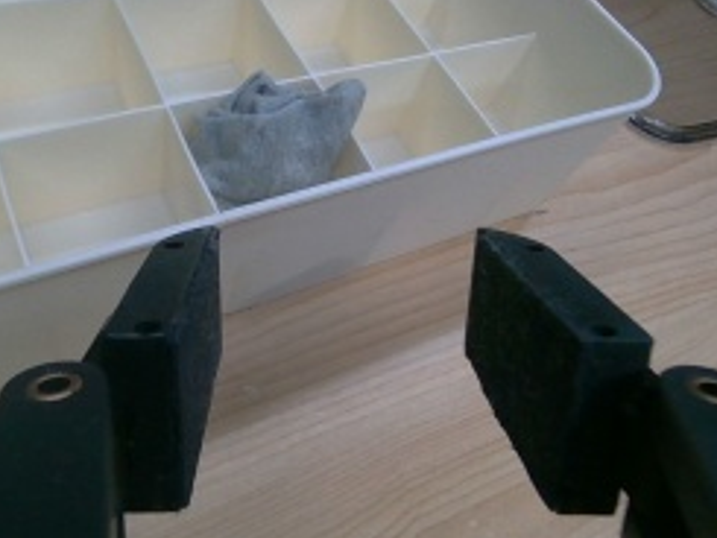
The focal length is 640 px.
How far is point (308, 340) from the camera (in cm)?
23.4
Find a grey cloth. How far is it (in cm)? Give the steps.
Position in the image: (279, 135)
Edges: (195, 154), (361, 106)
Span in the image = sqrt((361 - 195)**2 + (154 - 106)**2) = 173 px
Actual span ~ 5.9 cm
Depth = focal length * actual span / span in the image = 640 * 5.9 / 173 = 21.8 cm
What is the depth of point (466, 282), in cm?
26.2
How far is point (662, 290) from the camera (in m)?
0.280
